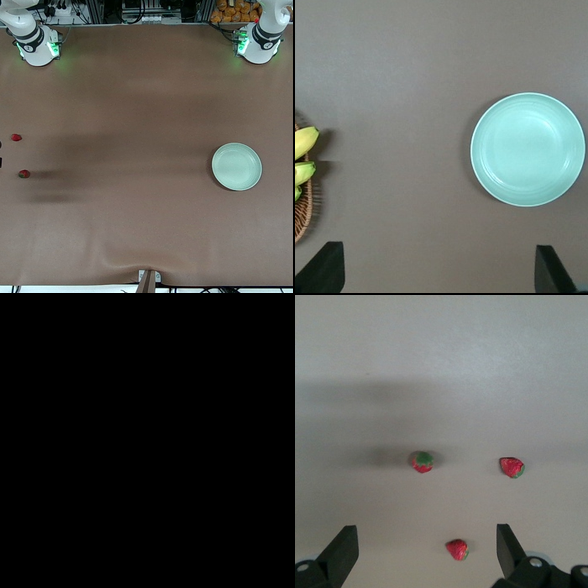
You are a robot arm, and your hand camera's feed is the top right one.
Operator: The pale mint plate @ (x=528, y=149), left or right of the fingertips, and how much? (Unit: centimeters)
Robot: Right: 13.0 centimeters.
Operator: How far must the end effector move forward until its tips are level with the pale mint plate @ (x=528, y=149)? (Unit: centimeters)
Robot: About 42.1 centimeters.
